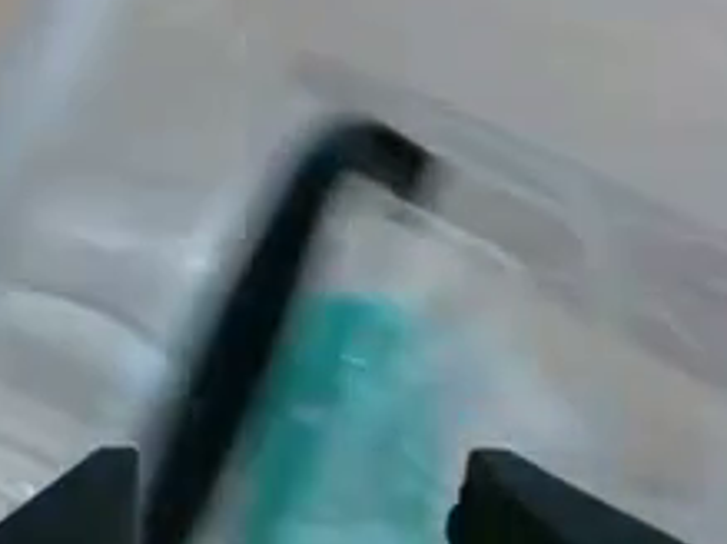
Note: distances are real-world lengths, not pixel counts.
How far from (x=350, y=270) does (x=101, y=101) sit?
0.12 m

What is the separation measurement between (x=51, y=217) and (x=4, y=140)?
1.52 inches

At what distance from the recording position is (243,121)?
0.38 meters

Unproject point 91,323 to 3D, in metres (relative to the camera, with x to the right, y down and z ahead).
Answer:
(-0.096, 0.018, 0.366)

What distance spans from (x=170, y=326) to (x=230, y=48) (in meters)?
0.10

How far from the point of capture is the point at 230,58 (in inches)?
15.13

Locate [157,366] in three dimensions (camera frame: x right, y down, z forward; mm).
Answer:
(-70, 32, 357)

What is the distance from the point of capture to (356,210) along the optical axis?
36.0 centimetres

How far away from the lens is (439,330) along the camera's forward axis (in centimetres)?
34.5

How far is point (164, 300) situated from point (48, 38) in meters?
0.12

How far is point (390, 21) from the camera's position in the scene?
1.237 feet

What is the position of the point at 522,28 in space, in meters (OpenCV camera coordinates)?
(0.050, -0.080, 0.368)

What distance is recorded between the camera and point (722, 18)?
0.36m

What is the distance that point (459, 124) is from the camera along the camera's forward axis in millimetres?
362

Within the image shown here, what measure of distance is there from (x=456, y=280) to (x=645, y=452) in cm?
7.6

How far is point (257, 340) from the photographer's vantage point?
35.4 centimetres

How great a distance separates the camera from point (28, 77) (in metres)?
0.40

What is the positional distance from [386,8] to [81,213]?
12.9 centimetres
